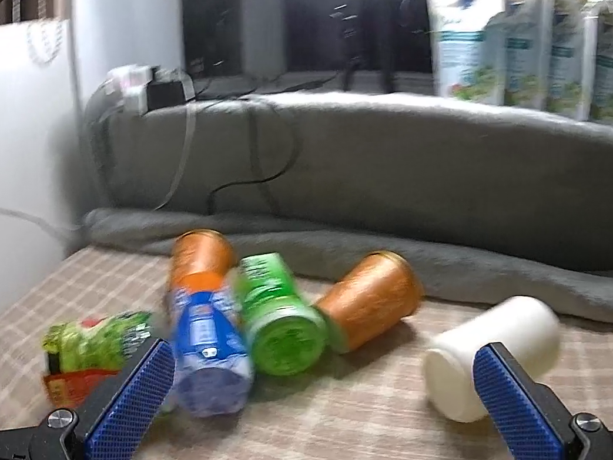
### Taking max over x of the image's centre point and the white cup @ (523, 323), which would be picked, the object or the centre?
the object

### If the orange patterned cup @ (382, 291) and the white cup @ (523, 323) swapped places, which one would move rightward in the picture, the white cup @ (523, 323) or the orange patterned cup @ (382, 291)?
the orange patterned cup

